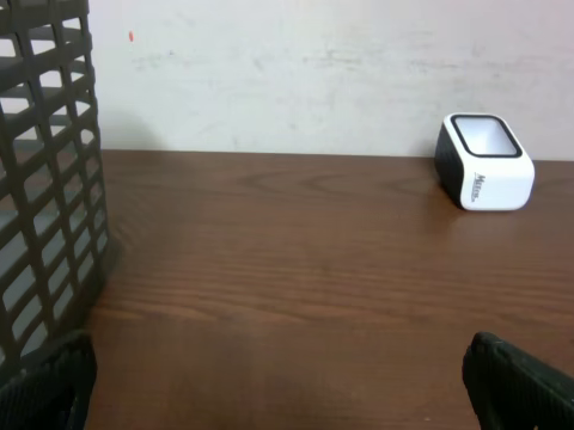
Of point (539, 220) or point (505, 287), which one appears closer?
point (505, 287)

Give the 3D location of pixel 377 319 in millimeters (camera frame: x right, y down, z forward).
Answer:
(76, 88, 328)

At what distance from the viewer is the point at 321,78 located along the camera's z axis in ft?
1.783

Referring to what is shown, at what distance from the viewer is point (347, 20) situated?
50.5cm

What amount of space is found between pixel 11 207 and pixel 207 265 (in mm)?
202

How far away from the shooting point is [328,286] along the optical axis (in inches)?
14.20

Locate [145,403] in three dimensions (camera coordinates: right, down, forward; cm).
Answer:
(-9.5, 12.7, 25.7)

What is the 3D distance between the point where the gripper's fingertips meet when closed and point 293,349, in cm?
21.6

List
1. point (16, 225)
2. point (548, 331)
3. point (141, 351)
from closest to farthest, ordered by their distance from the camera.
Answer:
point (16, 225) → point (141, 351) → point (548, 331)

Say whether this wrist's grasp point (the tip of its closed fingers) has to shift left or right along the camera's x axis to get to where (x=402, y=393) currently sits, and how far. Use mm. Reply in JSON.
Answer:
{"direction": "right", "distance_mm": 83}

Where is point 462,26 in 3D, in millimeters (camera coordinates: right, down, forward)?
(230, -248, 512)

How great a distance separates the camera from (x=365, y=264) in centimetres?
38.8

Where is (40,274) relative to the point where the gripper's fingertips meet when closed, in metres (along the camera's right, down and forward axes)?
(-0.144, 0.001, 0.130)

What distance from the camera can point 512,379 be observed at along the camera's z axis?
0.078 meters

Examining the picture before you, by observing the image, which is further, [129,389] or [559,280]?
[559,280]

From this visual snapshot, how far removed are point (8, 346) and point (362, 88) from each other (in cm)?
50.1

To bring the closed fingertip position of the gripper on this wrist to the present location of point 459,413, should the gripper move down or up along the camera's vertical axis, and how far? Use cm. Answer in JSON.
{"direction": "down", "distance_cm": 9.9}

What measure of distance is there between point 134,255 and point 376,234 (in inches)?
10.14

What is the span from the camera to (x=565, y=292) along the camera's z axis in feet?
1.196

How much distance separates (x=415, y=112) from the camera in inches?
22.53

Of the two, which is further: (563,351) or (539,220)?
(539,220)

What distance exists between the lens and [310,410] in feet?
0.844

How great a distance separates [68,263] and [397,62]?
472mm

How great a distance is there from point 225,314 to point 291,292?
63 mm

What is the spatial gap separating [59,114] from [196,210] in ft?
0.755

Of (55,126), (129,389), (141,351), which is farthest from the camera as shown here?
(141,351)

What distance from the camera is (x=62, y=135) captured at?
23.3cm
